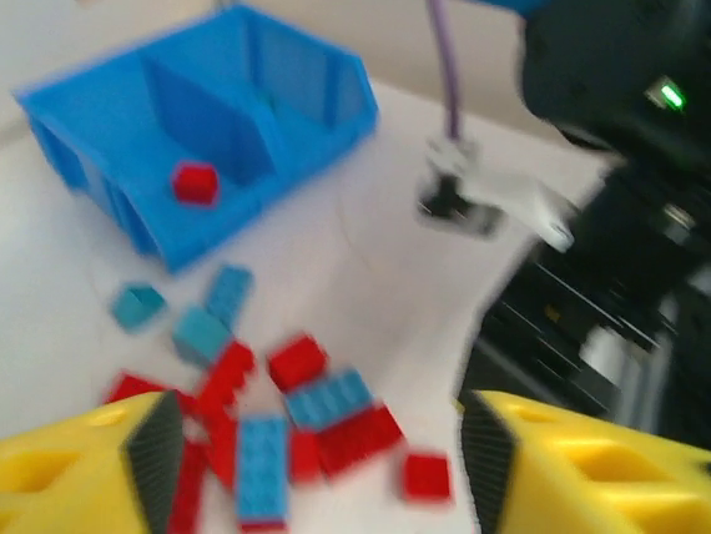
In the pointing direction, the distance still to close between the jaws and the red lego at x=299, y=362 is 23.9 centimetres.
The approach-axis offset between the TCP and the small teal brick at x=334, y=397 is 22.2 centimetres.
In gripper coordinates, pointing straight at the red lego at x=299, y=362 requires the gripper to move down.
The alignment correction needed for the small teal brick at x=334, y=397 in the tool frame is 1.4 centimetres to the right and 21.0 centimetres down.
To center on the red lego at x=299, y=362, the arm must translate left.
